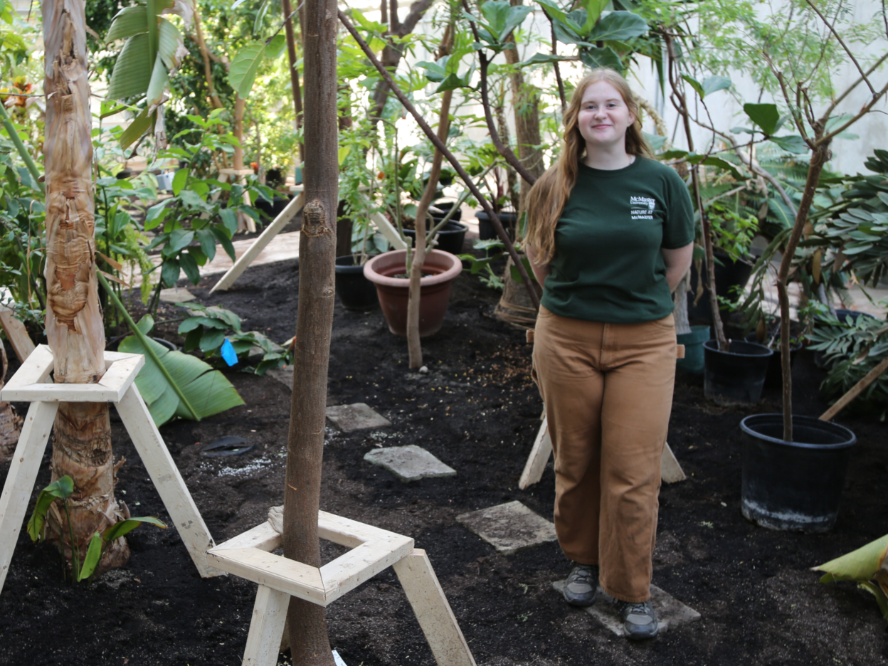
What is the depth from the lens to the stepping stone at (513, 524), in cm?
316.6
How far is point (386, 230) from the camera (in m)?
6.14
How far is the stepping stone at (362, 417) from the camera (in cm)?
432.4
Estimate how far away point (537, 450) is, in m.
3.48
